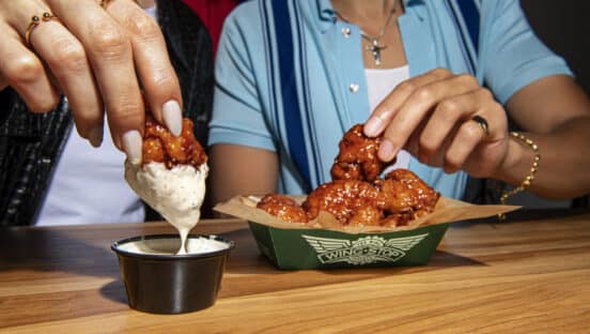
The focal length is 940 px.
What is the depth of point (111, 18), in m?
0.503
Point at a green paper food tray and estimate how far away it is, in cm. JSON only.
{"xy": [345, 247], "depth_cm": 58.3}
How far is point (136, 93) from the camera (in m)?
0.502
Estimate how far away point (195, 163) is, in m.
0.521
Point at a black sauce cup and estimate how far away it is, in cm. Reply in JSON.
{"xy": [171, 274], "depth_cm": 49.7}
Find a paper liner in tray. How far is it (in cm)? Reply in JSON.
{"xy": [331, 224], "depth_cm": 59.3}
